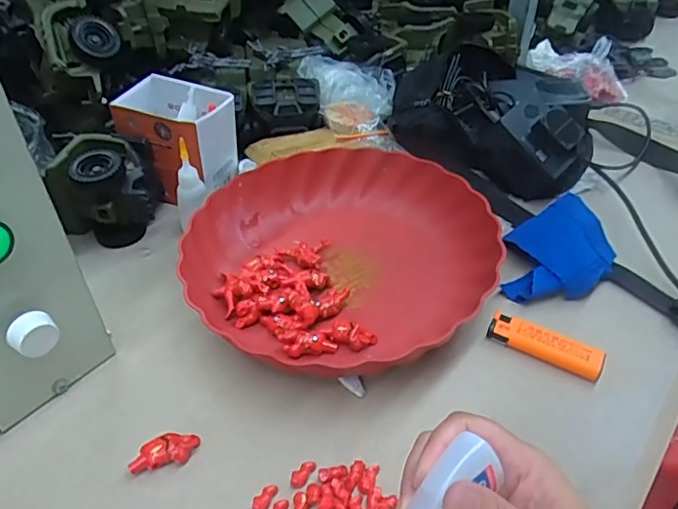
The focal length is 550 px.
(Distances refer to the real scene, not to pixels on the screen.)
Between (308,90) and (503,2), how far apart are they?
1.552 feet

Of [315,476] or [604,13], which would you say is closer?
[315,476]

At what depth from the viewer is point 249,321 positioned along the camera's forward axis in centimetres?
42.2

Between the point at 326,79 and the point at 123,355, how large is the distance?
397 mm

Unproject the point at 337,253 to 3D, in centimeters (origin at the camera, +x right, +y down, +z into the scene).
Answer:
(-0.1, -0.1, 47.9)

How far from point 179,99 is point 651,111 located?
0.60 m

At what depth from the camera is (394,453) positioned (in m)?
0.34

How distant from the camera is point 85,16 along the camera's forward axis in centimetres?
52.7

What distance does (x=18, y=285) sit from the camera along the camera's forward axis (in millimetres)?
324

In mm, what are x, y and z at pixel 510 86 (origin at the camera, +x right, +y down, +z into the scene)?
(198, -193, 630)

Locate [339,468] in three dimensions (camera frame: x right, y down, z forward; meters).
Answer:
(0.000, 0.131, 0.334)

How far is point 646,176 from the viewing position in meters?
0.59

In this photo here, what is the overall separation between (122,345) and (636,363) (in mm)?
383

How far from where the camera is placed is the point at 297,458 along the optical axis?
0.34m

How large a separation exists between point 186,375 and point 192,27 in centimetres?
40.3

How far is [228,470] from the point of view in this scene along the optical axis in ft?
1.12

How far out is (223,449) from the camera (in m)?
0.35

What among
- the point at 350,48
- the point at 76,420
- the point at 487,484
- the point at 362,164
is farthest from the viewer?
the point at 350,48

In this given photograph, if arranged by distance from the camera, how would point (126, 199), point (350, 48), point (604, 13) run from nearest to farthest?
1. point (126, 199)
2. point (350, 48)
3. point (604, 13)

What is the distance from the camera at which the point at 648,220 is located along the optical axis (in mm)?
542

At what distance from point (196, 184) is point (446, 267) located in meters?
0.23
